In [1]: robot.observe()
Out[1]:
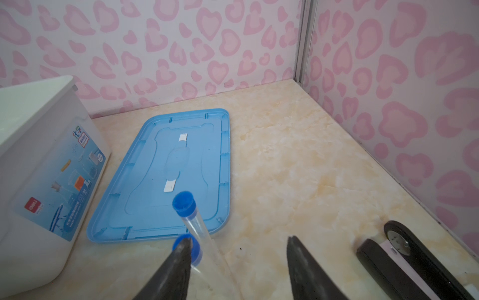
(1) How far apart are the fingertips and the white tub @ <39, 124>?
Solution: About 13.4 inches.
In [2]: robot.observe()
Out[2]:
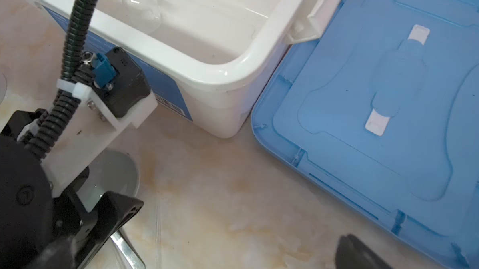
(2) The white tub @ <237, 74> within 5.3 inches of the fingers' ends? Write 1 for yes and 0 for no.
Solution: 1
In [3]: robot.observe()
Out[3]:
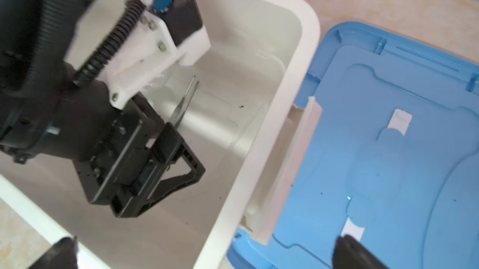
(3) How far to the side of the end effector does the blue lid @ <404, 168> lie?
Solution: 9.1 inches to the right.
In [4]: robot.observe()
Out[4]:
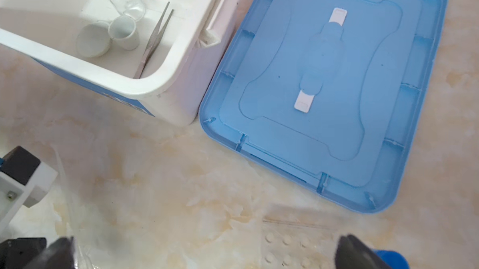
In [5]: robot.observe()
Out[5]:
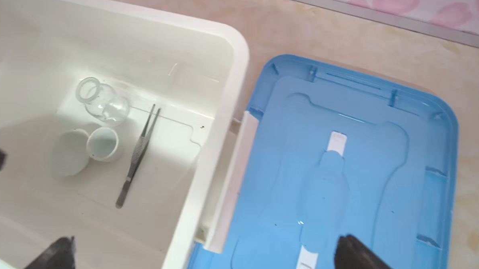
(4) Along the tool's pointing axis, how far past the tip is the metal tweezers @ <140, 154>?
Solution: About 9.7 inches.
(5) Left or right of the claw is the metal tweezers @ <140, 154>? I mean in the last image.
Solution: Left.
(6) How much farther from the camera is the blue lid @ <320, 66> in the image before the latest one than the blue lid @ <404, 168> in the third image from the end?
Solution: 2.6 inches.
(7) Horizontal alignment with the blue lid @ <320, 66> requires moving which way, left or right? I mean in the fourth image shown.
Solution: Right.
